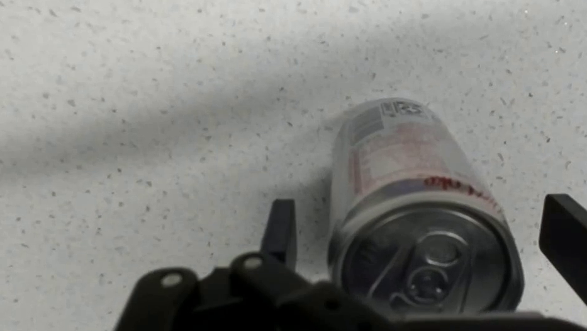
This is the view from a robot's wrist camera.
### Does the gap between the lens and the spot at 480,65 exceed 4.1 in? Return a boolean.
True

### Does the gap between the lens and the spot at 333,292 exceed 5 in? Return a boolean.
False

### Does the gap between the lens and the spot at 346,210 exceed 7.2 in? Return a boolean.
False

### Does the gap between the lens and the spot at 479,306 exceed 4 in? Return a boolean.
True

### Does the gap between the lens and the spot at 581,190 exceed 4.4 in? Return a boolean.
True

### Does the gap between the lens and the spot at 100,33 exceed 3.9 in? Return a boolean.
True

